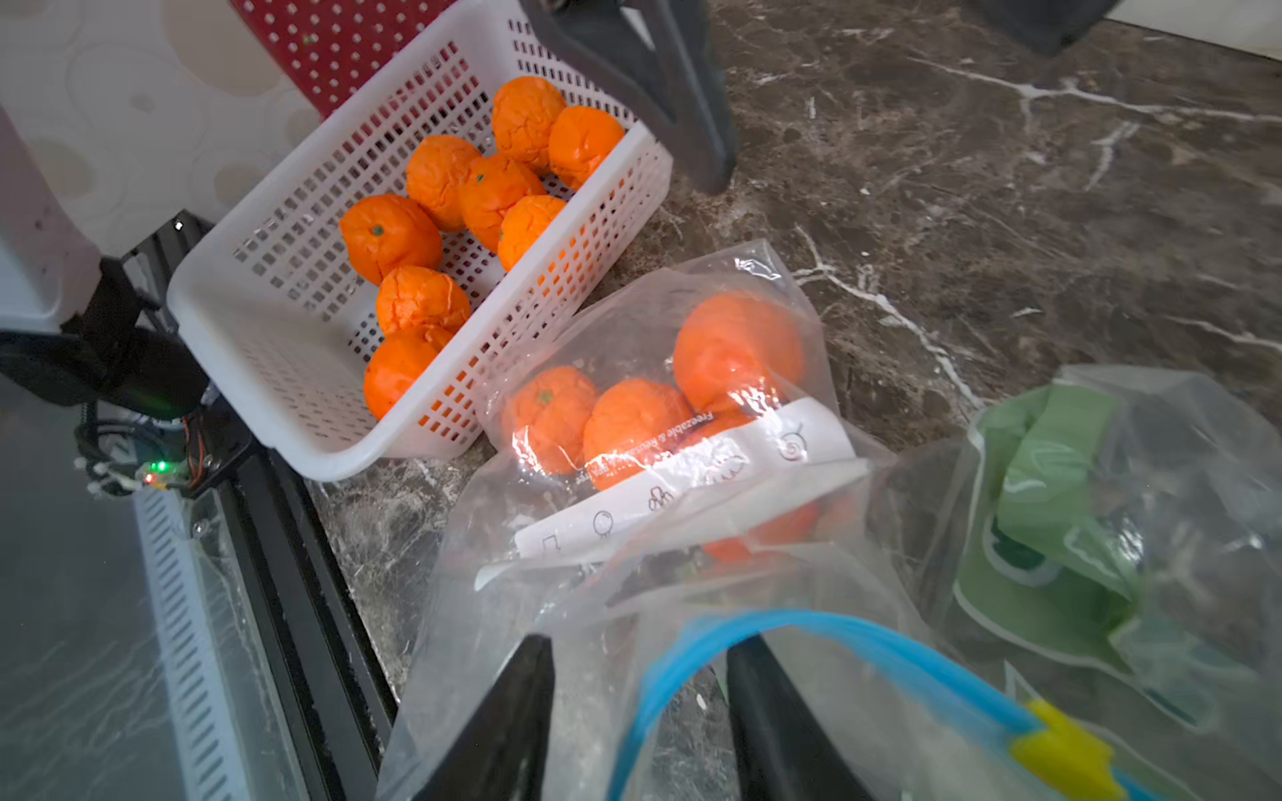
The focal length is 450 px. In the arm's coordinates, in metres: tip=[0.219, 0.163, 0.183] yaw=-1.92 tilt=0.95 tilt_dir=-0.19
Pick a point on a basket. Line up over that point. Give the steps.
Basket: at (269, 296)
Going straight down, the gripper lands at: (710, 647)
Error right in the image ≈ -0.334 m
Error up in the image ≈ 0.232 m
Image right, in the arm's axes = (cos(yaw), sin(yaw)) = (cos(-1.92), sin(-1.92)) = (-0.342, -0.940)
Image up, in the arm's axes = (-sin(yaw), cos(yaw)) = (0.940, -0.342)
Move = error right × image right + error up × image up = -0.334 × (-0.342, -0.940) + 0.232 × (0.940, -0.342) = (0.332, 0.235) m
New position = tip + move = (0.219, 0.163) + (0.332, 0.235) = (0.551, 0.398) m
Length of the move = √(0.332² + 0.235²) = 0.407 m
Lined up to begin with (within 0.02 m)? 0.407 ≥ 0.02, so no
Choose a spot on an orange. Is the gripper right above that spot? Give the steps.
Orange: at (438, 165)
Going straight down, the gripper lands at: (710, 647)
Error right in the image ≈ -0.195 m
Error up in the image ≈ 0.325 m
Image right, in the arm's axes = (cos(yaw), sin(yaw)) = (cos(-1.92), sin(-1.92)) = (-0.342, -0.940)
Image up, in the arm's axes = (-sin(yaw), cos(yaw)) = (0.940, -0.342)
Move = error right × image right + error up × image up = -0.195 × (-0.342, -0.940) + 0.325 × (0.940, -0.342) = (0.372, 0.072) m
New position = tip + move = (0.219, 0.163) + (0.372, 0.072) = (0.591, 0.235) m
Length of the move = √(0.372² + 0.072²) = 0.379 m
Lined up (within 0.02 m)? 0.379 ≥ 0.02, so no
